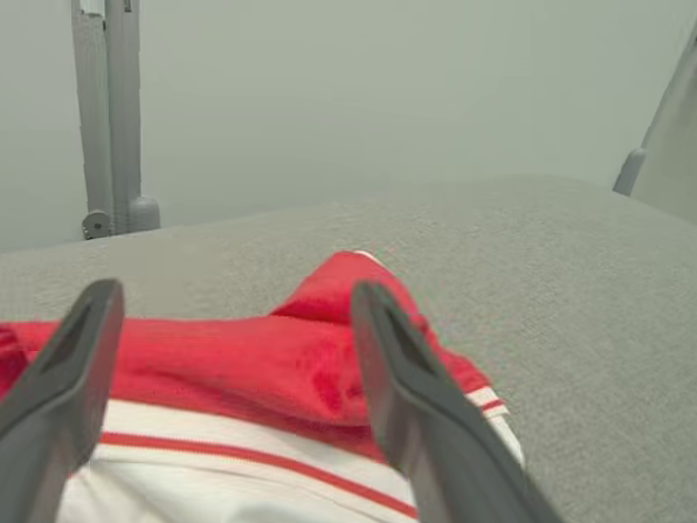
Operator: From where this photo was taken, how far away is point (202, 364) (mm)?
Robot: Roughly 173mm
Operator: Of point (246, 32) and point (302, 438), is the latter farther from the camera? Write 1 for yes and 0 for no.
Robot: 0
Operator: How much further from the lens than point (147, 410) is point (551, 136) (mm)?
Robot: Roughly 826mm
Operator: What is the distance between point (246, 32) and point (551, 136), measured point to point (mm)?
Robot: Roughly 558mm
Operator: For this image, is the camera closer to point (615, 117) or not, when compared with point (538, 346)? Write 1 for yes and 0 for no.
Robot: 0
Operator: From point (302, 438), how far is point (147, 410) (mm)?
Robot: Roughly 49mm
